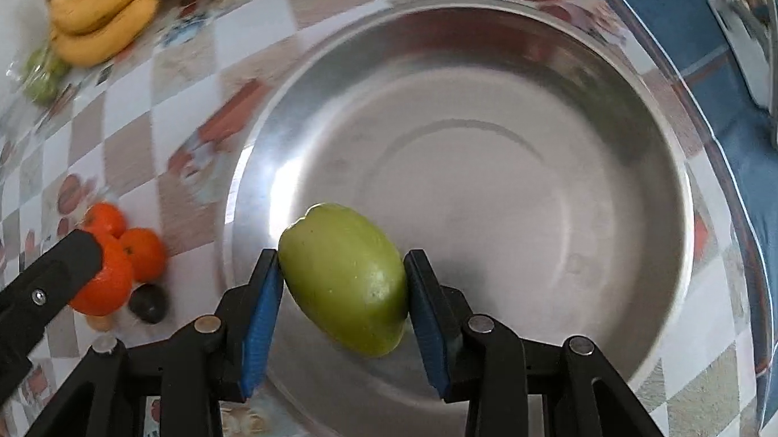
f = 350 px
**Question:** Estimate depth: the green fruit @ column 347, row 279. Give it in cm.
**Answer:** About 9.5 cm.

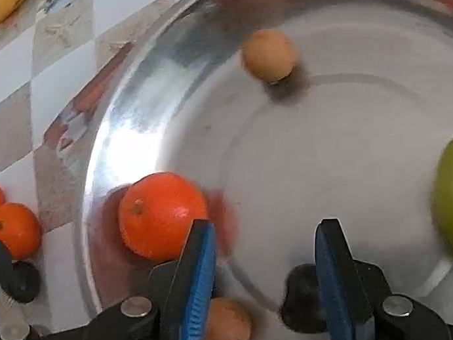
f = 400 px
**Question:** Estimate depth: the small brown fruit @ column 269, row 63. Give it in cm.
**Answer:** About 18.0 cm.

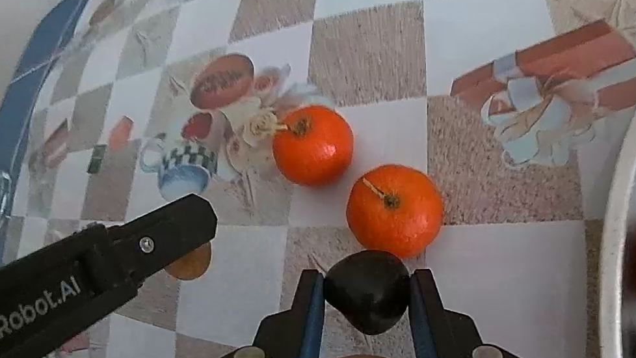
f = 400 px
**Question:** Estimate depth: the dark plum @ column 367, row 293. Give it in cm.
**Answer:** About 11.5 cm.

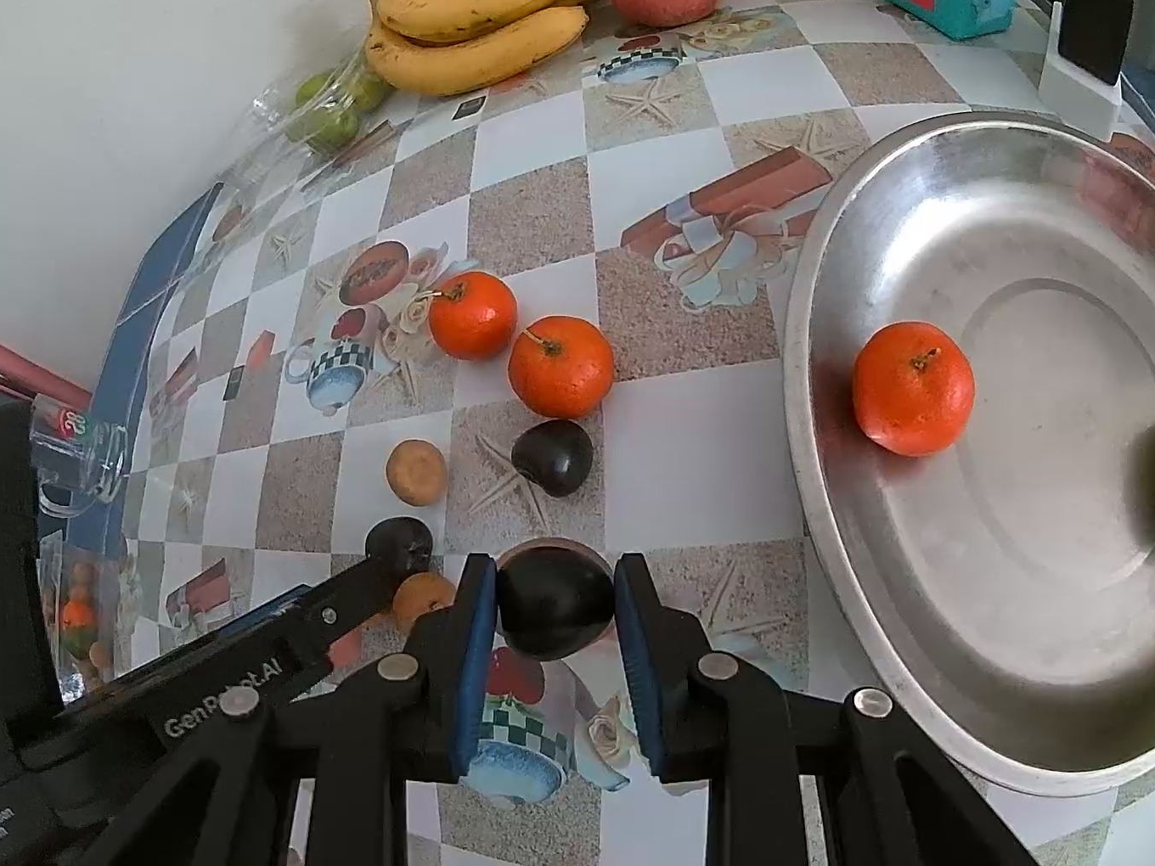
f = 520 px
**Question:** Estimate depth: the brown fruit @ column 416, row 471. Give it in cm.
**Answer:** About 19.2 cm.

